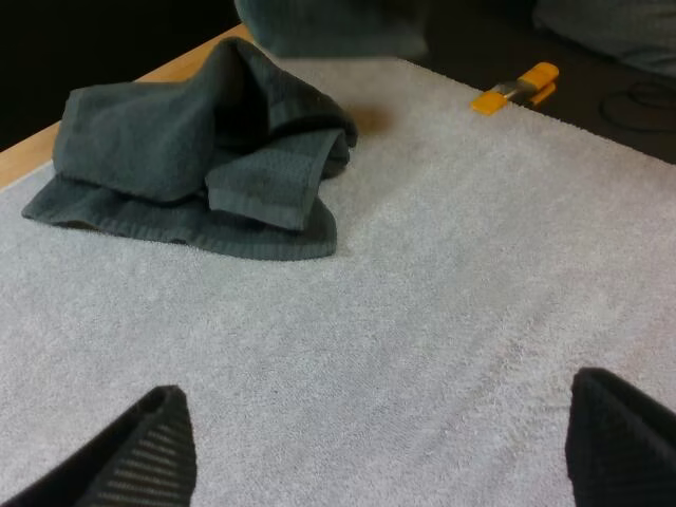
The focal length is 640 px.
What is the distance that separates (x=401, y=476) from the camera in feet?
1.306

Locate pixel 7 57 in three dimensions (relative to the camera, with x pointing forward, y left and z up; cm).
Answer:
(70.6, 37.5, 22.7)

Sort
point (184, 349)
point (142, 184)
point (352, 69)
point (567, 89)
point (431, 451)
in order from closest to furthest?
point (431, 451)
point (184, 349)
point (142, 184)
point (352, 69)
point (567, 89)

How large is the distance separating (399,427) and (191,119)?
299 mm

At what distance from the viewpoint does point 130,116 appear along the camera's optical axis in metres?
0.558

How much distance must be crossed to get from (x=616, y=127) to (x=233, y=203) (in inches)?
28.94

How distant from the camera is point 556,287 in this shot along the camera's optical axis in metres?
0.500

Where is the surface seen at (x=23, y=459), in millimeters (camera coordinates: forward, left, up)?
(407, 206, -122)

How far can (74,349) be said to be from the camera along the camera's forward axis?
464 millimetres

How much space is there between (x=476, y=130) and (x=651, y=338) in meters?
0.270

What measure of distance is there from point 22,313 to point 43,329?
0.025 m

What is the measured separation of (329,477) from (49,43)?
600 mm

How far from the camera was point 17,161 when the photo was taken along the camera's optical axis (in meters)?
0.621

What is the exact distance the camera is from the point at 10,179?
1.964 ft

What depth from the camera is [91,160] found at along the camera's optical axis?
56.0 centimetres

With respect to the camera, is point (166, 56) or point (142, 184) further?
point (166, 56)

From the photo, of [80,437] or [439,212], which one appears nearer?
[80,437]

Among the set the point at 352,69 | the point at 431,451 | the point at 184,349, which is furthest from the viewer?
the point at 352,69

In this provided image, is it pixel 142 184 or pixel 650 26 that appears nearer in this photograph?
pixel 142 184

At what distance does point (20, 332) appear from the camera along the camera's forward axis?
475 mm

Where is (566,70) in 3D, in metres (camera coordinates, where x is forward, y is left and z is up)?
(1.137, -0.377, 0.342)

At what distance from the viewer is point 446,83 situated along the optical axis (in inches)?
27.43

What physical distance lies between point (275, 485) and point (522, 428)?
6.37 inches
